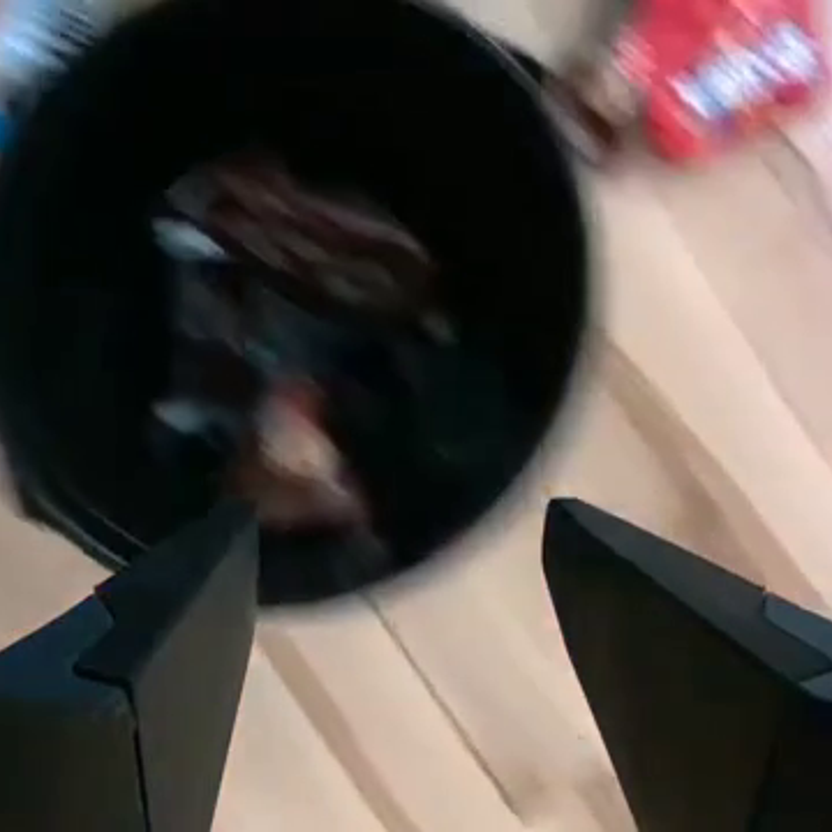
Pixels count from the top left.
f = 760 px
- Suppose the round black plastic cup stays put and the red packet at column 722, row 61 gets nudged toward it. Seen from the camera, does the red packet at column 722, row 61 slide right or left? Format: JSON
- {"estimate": "left"}
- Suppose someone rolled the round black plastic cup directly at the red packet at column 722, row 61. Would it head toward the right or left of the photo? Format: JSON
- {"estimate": "right"}
